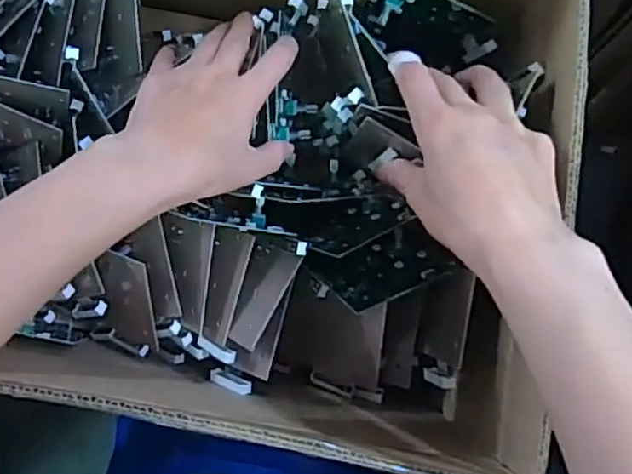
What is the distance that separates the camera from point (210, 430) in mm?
347

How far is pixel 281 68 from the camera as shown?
386 mm

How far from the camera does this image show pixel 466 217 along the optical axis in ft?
1.094

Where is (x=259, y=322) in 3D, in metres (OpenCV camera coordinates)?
(-0.041, 0.056, 0.454)

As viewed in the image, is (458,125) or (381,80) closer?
(458,125)

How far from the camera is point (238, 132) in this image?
36.5 cm

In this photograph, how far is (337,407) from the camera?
19.13 inches

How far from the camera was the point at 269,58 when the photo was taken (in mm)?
382

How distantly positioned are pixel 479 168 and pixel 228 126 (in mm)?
134

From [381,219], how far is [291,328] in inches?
5.13

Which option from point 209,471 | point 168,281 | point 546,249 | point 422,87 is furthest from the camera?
point 209,471

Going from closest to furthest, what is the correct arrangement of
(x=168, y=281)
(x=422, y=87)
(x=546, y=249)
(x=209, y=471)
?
1. (x=546, y=249)
2. (x=422, y=87)
3. (x=168, y=281)
4. (x=209, y=471)

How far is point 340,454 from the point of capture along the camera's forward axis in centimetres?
35.8

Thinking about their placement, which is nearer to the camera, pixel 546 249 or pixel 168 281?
pixel 546 249

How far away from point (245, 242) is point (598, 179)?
0.589 m

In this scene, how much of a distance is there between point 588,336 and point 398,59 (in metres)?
0.183

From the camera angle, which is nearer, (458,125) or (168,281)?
(458,125)

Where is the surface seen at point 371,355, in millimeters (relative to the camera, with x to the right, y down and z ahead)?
(36, 80, 492)

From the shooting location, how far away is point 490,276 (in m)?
0.324

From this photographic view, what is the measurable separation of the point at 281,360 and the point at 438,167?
25.3 centimetres

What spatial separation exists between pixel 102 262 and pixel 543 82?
0.320 meters

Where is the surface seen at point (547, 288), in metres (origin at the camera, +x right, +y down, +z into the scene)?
(0.099, 0.019, 0.312)

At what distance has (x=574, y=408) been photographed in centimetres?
29.6
